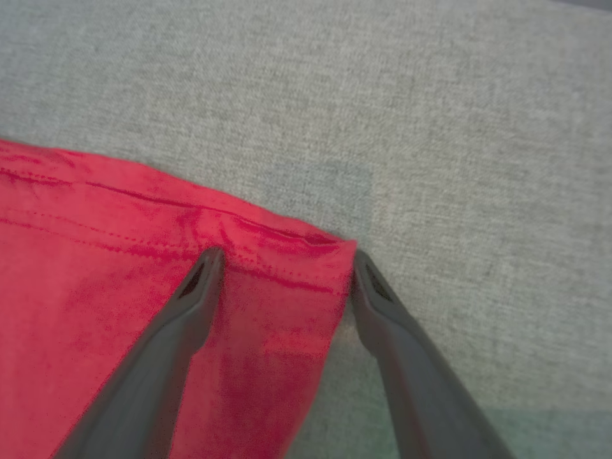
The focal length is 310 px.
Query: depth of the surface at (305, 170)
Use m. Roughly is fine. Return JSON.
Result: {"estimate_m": 0.12}
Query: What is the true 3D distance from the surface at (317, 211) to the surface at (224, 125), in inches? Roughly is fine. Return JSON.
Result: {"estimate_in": 2}
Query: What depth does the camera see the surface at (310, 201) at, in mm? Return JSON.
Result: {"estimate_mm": 119}
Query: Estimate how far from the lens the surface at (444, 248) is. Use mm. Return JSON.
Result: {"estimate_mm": 118}
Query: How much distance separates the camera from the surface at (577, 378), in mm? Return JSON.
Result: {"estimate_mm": 112}
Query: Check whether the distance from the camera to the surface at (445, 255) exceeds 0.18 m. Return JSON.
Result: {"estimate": false}
